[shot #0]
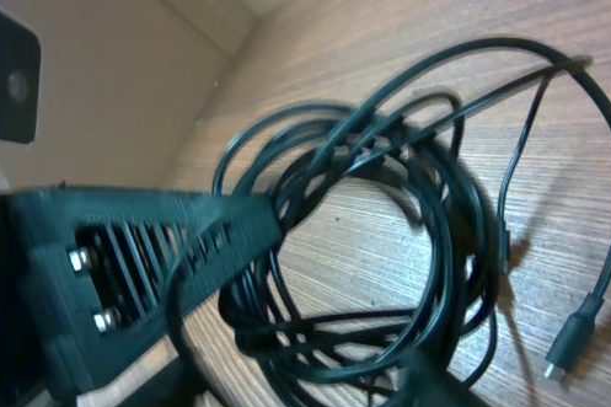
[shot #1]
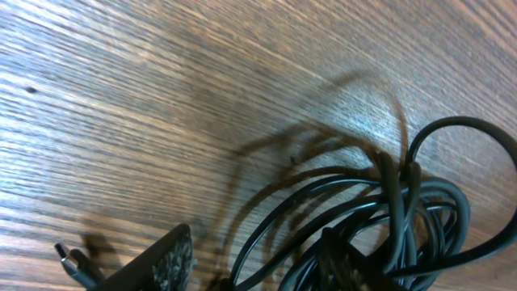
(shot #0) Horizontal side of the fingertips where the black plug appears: right
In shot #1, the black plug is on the left.
